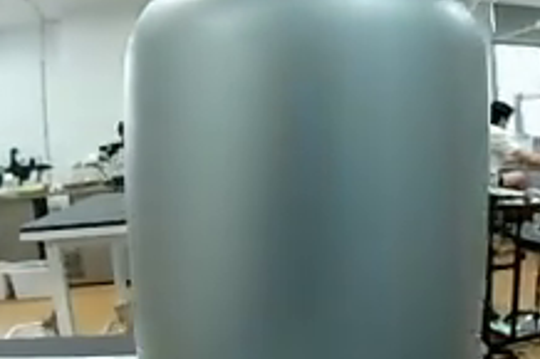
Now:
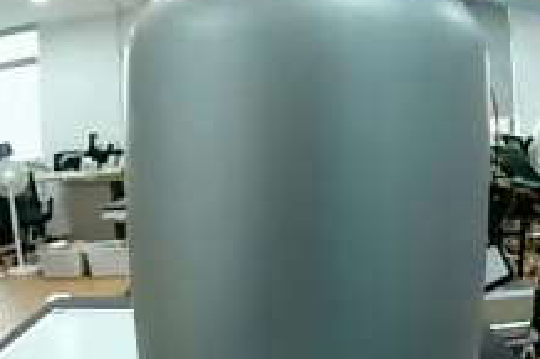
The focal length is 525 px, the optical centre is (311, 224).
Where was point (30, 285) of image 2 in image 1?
out of view
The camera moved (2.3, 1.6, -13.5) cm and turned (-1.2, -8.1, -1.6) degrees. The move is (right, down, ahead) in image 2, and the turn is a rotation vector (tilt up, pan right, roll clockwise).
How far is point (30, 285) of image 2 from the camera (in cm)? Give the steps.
Same point in image 1: out of view, so can't triangulate
Depth by eye ≈ 360.4 cm
